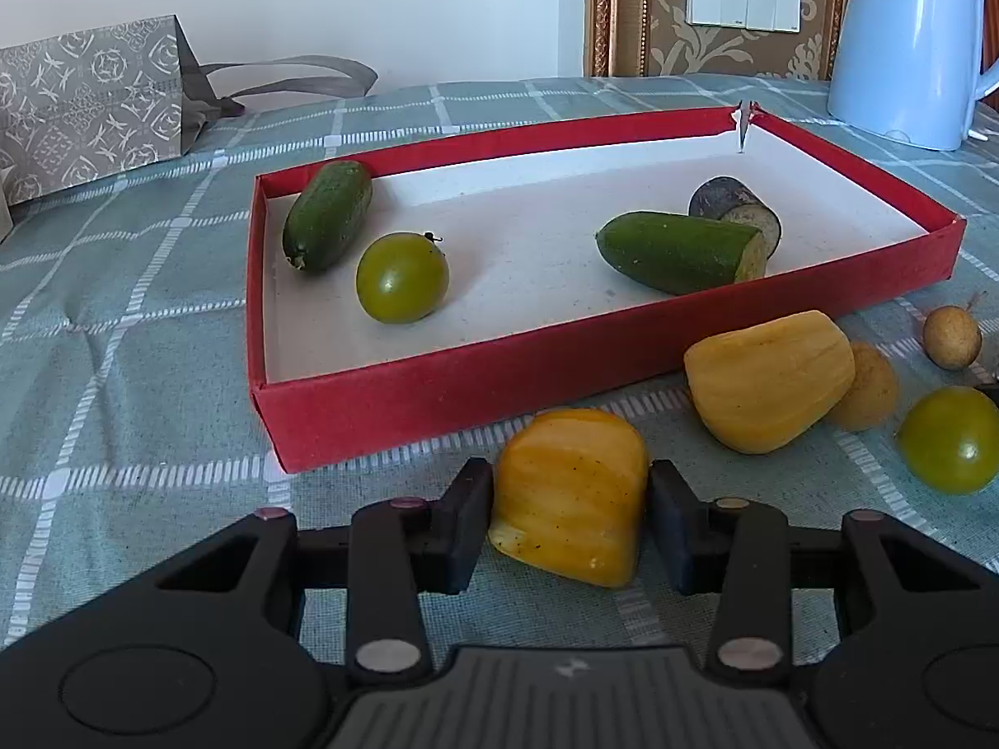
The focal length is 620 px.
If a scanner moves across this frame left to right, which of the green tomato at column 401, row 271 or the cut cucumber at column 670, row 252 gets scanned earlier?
the green tomato
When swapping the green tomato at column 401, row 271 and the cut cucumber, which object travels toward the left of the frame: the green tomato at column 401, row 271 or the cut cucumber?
the cut cucumber
